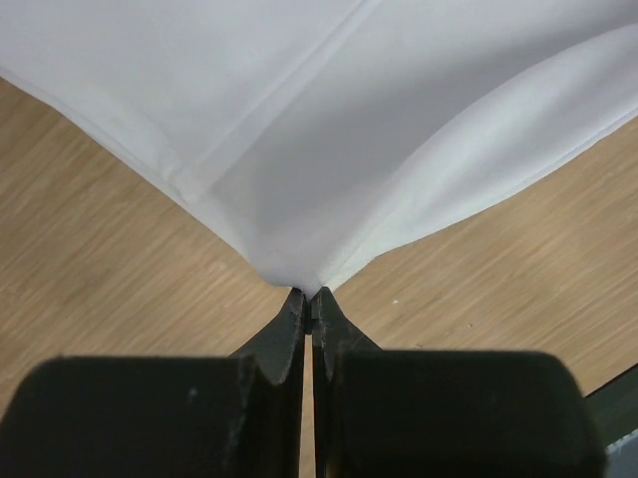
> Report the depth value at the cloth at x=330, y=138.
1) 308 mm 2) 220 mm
2
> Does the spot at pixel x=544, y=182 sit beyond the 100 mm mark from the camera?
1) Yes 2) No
1
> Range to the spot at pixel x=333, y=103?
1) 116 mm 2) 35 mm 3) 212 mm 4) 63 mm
3
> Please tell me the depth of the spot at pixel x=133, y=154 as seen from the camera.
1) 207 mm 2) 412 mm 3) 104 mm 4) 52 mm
1
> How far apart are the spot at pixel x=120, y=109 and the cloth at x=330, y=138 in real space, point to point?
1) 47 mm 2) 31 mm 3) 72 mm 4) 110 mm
4
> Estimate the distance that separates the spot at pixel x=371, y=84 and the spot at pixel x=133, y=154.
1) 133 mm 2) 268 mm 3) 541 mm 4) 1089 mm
1
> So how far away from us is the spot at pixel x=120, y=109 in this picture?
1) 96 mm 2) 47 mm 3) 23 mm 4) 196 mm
4
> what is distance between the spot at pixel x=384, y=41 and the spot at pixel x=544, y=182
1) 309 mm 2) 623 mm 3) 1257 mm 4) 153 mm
4
